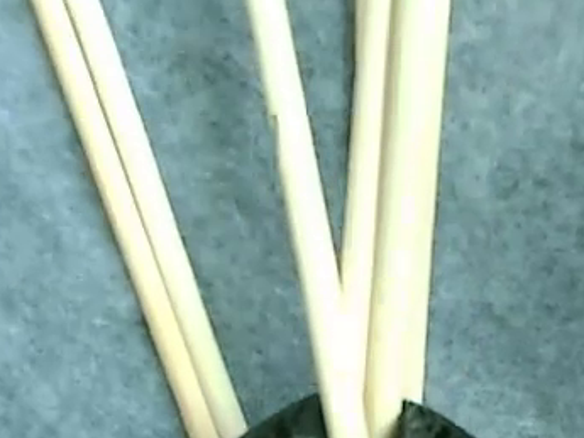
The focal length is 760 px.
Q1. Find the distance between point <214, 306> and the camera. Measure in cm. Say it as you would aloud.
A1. Fifteen centimetres.

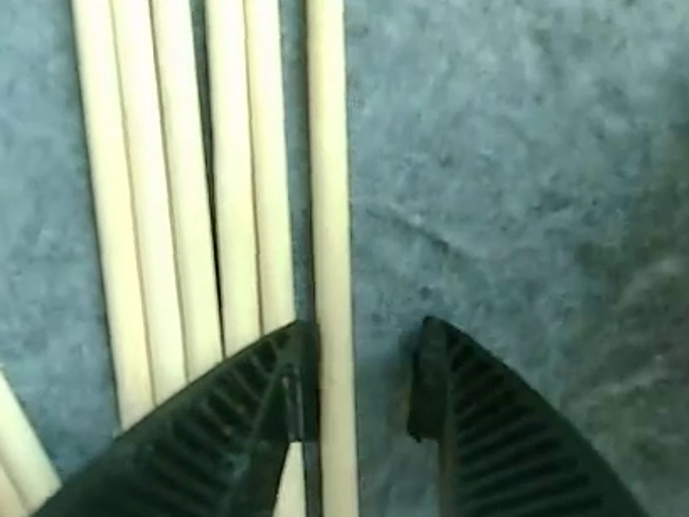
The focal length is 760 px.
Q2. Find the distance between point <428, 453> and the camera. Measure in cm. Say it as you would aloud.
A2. Thirteen centimetres.

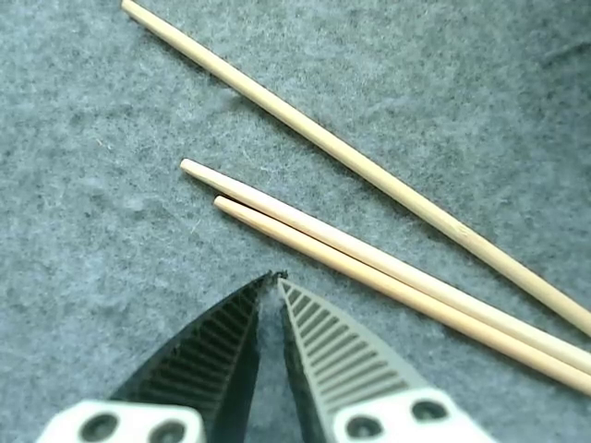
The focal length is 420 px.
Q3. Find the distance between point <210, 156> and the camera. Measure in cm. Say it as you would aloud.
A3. Fourteen centimetres.

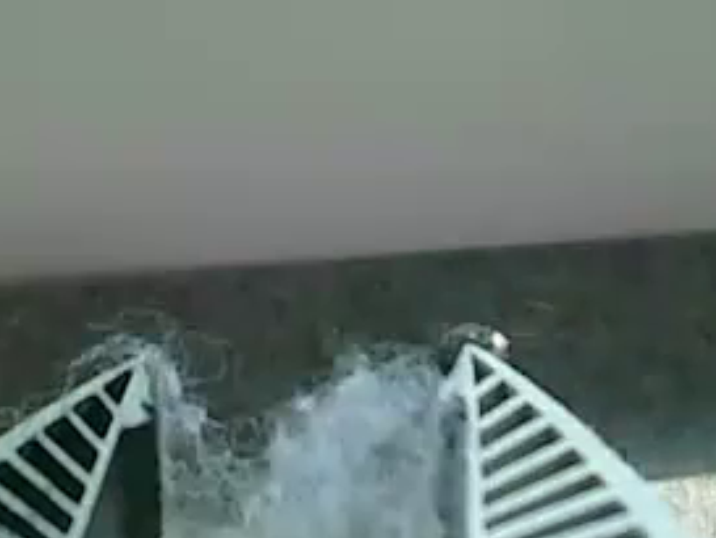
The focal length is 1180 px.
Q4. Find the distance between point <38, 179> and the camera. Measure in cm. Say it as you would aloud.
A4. Forty-one centimetres.

